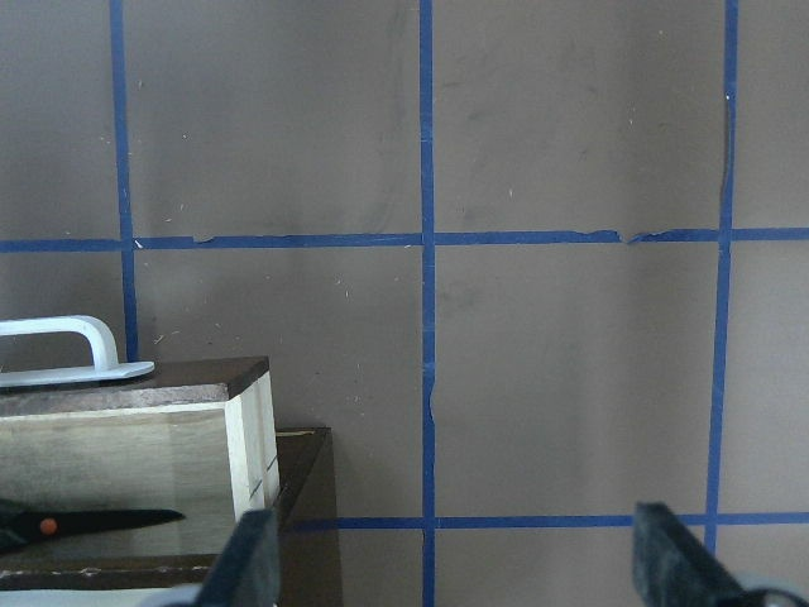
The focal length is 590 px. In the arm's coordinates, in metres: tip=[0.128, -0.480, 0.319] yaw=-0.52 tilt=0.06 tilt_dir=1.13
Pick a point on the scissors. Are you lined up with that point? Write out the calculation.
Scissors: pixel (23, 525)
Where the gripper would land: (427, 360)
Gap right in the picture ~ -0.249 m
Gap up in the picture ~ -0.076 m
Picture right, in the arm's axes = (cos(yaw), sin(yaw)) = (cos(-0.52), sin(-0.52)) = (0.868, -0.497)
Picture up, in the arm's axes = (-sin(yaw), cos(yaw)) = (0.497, 0.868)
Move = gap right * picture right + gap up * picture up = -0.249 * (0.868, -0.497) + (-0.076) * (0.497, 0.868) = (-0.254, 0.058) m
New position = tip + move = (0.128, -0.480) + (-0.254, 0.058) = (-0.126, -0.422) m
Length of the move = sqrt((-0.254)**2 + 0.058**2) = 0.261 m
Lined up (within 0.02 m)? 0.261 >= 0.02, so no
